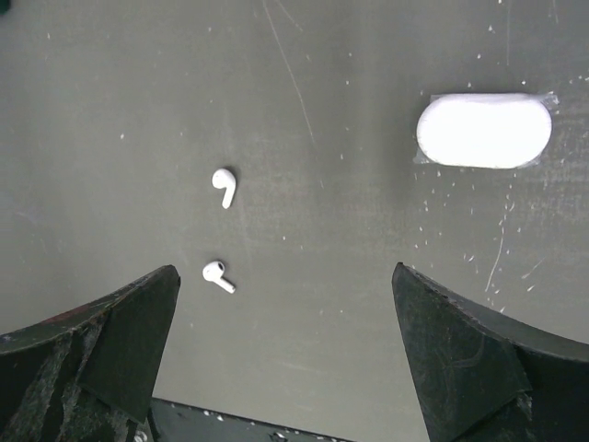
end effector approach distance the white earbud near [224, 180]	4.9 inches
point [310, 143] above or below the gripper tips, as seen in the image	above
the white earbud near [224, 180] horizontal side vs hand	left
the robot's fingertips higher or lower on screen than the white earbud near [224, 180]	lower
